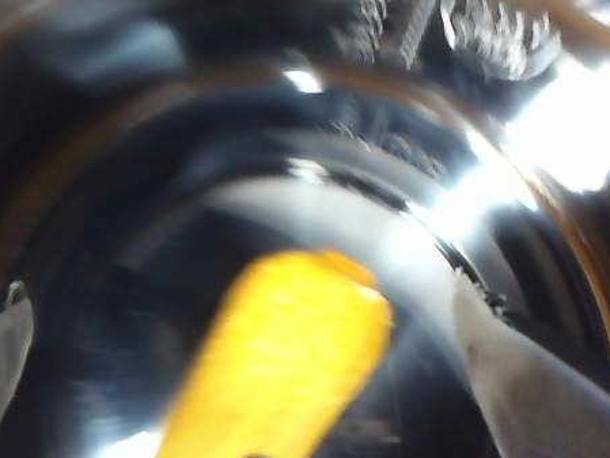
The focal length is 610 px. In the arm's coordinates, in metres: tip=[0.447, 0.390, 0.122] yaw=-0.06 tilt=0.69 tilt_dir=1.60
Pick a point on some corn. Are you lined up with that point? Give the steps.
Corn: at (279, 374)
Spot straight below the gripper: (251, 311)
Offset right in the picture ≈ 0.007 m
Offset up in the picture ≈ -0.015 m
Picture right, in the arm's axes = (cos(yaw), sin(yaw)) = (cos(-0.06), sin(-0.06)) = (0.998, -0.060)
Picture up, in the arm's axes = (-sin(yaw), cos(yaw)) = (0.060, 0.998)
Move = offset right · picture right + offset up · picture up = 0.007 · (0.998, -0.060) + (-0.015) · (0.060, 0.998) = (0.006, -0.015) m
Goal = tip + move = (0.447, 0.390) + (0.006, -0.015) = (0.453, 0.375) m
Length of the move = √(0.006² + (-0.015)²) = 0.016 m
Lined up (within 0.02 m)? 0.016 < 0.02, so yes
